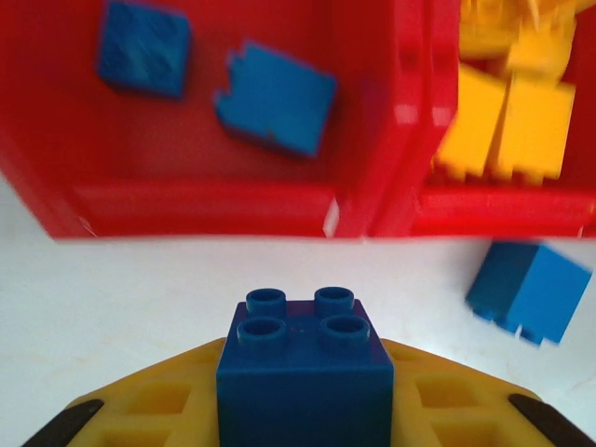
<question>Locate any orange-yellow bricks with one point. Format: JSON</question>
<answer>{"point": [507, 121]}</answer>
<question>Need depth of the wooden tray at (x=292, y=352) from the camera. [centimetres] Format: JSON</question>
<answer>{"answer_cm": null}</answer>
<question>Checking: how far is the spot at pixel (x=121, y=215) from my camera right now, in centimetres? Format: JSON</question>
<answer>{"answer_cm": 13.0}</answer>
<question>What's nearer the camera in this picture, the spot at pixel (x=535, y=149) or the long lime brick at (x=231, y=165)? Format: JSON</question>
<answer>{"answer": null}</answer>
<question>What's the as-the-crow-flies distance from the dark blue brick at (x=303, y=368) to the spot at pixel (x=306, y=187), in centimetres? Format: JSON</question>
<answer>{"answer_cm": 8.3}</answer>
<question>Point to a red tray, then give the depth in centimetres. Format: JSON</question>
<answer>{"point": [205, 200], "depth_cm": 13.1}</answer>
